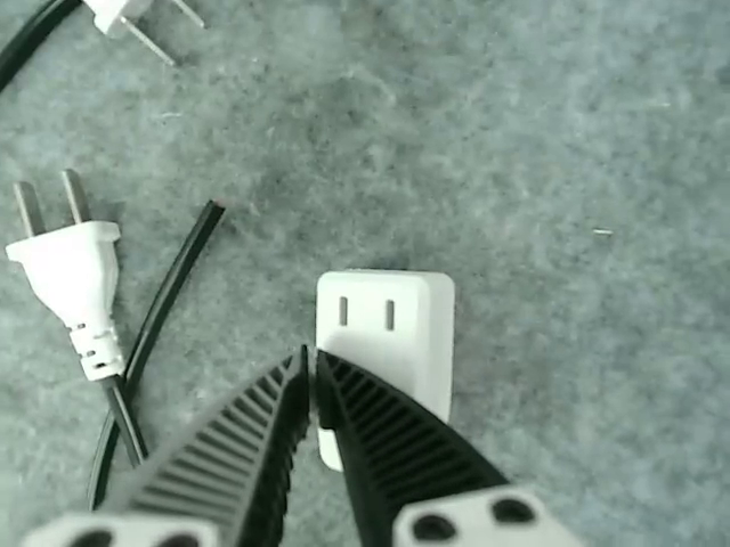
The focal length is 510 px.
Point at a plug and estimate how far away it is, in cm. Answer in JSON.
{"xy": [70, 262], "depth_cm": 13.1}
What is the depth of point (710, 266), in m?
0.140
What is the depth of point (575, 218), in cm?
13.7
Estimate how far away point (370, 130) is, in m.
0.133
